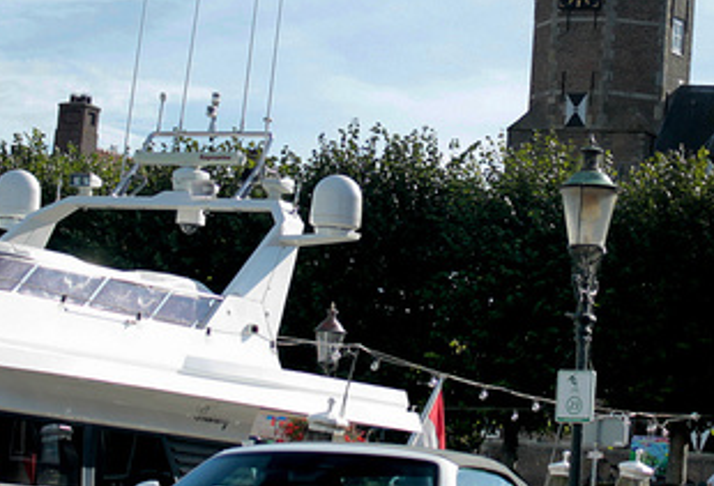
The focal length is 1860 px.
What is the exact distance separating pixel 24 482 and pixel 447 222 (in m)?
28.3

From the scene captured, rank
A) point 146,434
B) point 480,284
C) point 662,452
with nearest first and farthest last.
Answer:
point 146,434, point 480,284, point 662,452

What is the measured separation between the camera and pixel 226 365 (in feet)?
67.7

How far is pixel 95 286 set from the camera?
20338mm

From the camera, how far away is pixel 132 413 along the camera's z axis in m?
19.4

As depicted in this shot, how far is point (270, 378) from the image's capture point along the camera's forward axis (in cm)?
2119

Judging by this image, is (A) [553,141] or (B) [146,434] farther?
(A) [553,141]

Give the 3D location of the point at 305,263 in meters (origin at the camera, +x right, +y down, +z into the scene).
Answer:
(-1.24, 0.50, 44.60)

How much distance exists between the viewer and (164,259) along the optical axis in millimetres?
45616

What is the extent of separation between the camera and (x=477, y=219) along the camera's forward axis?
45433mm

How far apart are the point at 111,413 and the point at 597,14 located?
59.8 m

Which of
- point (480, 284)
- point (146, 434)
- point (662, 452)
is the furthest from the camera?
point (662, 452)

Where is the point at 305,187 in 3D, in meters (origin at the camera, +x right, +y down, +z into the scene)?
(-1.33, -1.42, 47.75)

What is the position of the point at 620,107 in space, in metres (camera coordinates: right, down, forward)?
(10.67, -5.50, 75.33)

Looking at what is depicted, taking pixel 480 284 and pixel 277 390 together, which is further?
pixel 480 284

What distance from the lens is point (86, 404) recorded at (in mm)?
18824

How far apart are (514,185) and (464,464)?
120ft

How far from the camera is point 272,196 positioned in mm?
25828

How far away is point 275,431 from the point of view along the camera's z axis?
20747 millimetres

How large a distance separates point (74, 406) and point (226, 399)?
2062mm

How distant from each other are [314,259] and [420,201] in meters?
3.69

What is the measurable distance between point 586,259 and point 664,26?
6157 centimetres

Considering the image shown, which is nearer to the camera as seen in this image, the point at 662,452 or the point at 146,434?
the point at 146,434
